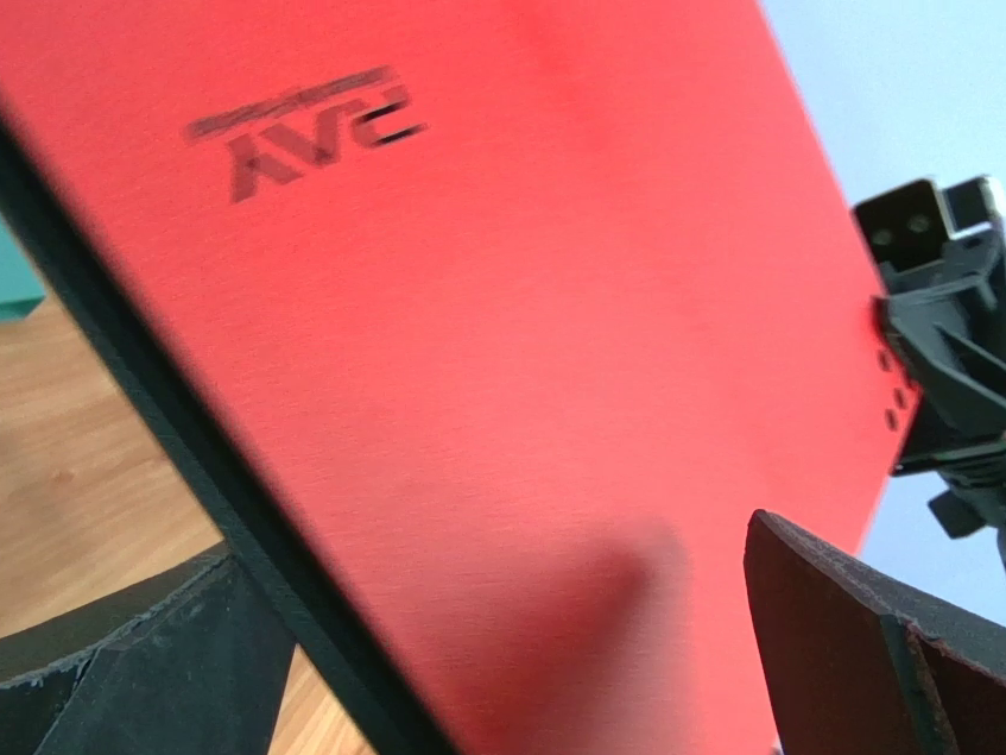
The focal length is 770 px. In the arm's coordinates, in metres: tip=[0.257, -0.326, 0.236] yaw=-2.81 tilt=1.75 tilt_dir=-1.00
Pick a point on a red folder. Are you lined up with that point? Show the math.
Red folder: pixel (508, 357)
Going straight down, the gripper lands at: (526, 533)
Gap right in the picture ≈ -0.035 m
Gap up in the picture ≈ -0.005 m (measured parallel to the ground, though from here the point appears above the landing spot)
Picture right, in the arm's axes = (cos(yaw), sin(yaw)) = (cos(-2.81), sin(-2.81)) = (-0.946, -0.326)
Picture up, in the arm's axes = (-sin(yaw), cos(yaw)) = (0.326, -0.946)
Move = gap right * picture right + gap up * picture up = -0.035 * (-0.946, -0.326) + (-0.005) * (0.326, -0.946) = (0.031, 0.016) m
Target = tip + move = (0.257, -0.326) + (0.031, 0.016) = (0.288, -0.310) m
Length of the move = sqrt(0.031^2 + 0.016^2) = 0.035 m
Lined up (within 0.02 m)? 0.035 >= 0.02, so no
